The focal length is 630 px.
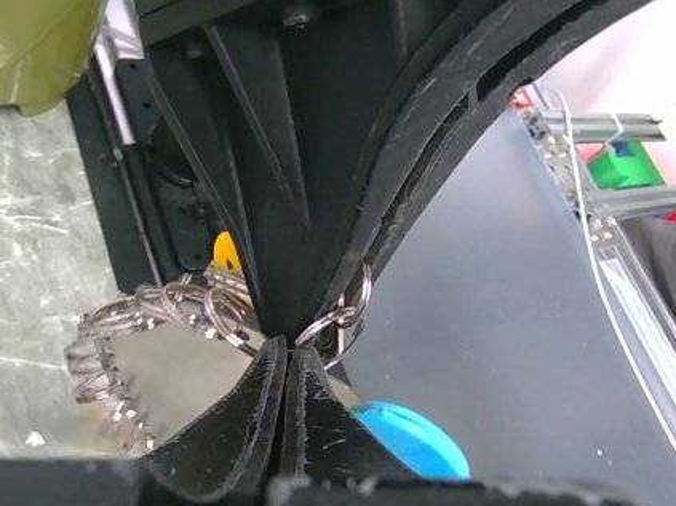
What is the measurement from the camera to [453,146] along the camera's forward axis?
0.403 feet

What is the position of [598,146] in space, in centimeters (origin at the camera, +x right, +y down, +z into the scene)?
(35.0, -14.3, 85.7)

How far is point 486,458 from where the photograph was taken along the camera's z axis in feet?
1.677

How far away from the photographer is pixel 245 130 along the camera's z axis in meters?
0.137

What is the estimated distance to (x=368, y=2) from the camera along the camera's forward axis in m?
0.107

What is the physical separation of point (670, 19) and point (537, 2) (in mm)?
1600

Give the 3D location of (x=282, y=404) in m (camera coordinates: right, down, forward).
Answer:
(-0.009, 0.026, 0.104)

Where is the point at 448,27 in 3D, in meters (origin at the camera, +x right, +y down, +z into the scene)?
(0.015, -0.031, 0.087)

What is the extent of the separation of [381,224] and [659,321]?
0.706 meters

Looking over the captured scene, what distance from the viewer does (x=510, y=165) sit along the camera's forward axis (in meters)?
0.733

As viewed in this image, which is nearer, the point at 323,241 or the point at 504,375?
the point at 323,241

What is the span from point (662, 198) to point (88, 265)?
2.414 ft

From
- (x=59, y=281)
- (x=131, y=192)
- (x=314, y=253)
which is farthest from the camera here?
(x=131, y=192)

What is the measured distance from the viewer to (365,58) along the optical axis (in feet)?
0.365

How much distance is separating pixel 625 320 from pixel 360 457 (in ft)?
2.280

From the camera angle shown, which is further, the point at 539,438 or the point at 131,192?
the point at 539,438

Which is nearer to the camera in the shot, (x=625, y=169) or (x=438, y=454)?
(x=438, y=454)

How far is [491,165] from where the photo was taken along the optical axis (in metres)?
0.714

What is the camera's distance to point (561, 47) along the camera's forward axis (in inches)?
4.35

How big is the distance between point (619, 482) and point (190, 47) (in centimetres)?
58.6

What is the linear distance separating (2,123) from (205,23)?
0.406 m

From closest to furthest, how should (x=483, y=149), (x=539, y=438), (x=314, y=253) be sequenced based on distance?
(x=314, y=253) → (x=539, y=438) → (x=483, y=149)

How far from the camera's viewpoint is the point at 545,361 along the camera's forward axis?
1.977 feet
